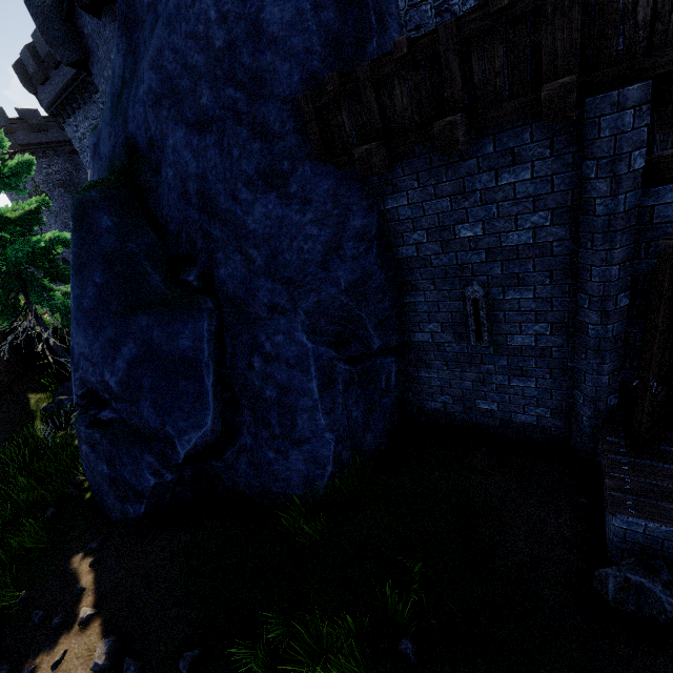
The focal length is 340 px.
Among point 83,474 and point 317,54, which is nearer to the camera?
point 317,54

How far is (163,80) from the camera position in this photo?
5855mm

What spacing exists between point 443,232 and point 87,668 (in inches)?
297

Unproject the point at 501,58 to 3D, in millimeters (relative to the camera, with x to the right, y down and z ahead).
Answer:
(1697, -2869, 3471)

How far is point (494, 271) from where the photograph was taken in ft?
15.0

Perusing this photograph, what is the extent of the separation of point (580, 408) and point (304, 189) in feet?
16.9

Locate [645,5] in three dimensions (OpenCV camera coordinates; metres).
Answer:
(2.62, -2.80, 2.85)

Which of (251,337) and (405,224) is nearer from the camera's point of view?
(405,224)

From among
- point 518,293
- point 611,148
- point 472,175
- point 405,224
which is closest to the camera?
point 611,148

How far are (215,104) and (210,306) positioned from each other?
10.3 ft

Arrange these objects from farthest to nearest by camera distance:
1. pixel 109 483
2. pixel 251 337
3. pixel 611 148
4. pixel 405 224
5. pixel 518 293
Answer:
pixel 109 483, pixel 251 337, pixel 405 224, pixel 518 293, pixel 611 148

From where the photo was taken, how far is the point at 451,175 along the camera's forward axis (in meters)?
4.25

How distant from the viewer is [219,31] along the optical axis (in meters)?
5.00

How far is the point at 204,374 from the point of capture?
18.6 ft

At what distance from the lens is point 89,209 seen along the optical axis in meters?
6.06

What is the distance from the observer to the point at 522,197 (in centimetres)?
399

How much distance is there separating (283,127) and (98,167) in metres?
5.41

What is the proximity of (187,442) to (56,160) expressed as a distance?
42.8 metres

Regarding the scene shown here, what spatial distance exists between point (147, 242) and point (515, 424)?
7145 millimetres

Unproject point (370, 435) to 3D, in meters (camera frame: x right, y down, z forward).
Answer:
(0.62, 1.79, 6.06)

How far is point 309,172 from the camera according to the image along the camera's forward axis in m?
5.02

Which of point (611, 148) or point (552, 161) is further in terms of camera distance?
point (552, 161)

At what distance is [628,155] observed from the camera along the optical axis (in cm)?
324
